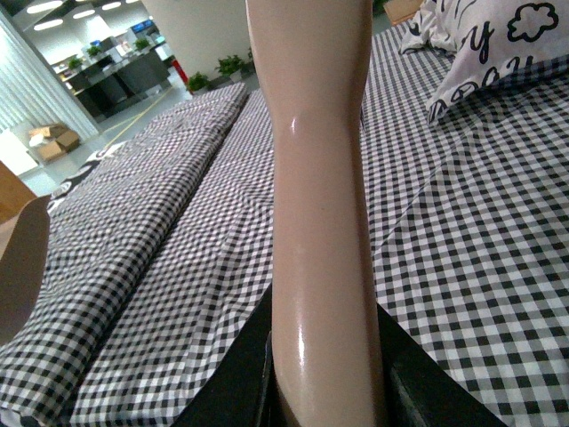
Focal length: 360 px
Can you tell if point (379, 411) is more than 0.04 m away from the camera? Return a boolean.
true

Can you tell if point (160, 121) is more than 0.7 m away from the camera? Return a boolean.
true

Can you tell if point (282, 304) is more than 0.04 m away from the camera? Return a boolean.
true

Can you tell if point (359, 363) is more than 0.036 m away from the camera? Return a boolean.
true

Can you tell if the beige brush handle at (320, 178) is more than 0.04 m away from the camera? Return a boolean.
true

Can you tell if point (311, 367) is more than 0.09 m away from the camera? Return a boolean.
false

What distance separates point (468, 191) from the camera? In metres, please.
approximately 0.519 m

